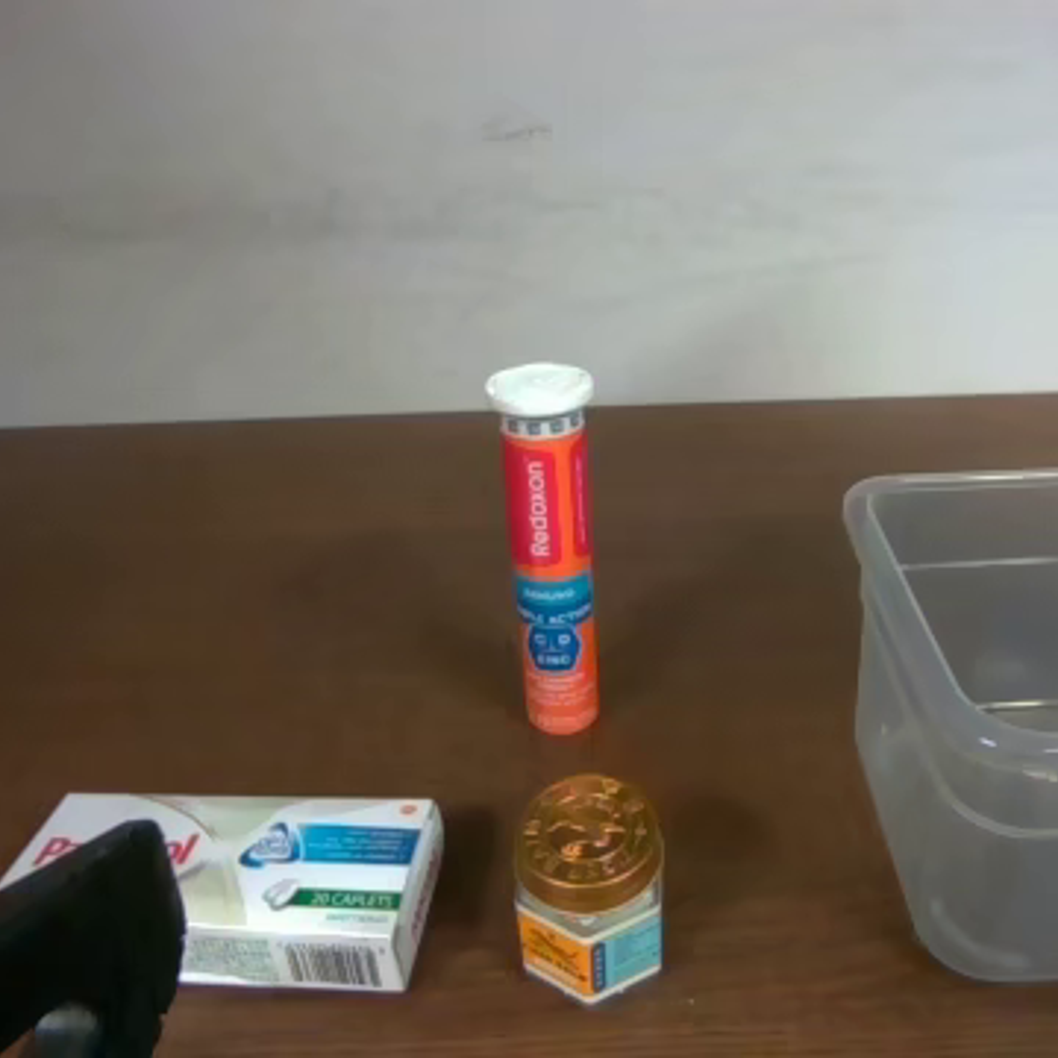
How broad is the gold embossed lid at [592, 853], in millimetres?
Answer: Something like 38 millimetres.
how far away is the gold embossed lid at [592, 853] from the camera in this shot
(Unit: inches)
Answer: 9.6 inches.
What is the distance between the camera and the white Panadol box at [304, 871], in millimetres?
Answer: Somewhere near 266 millimetres.
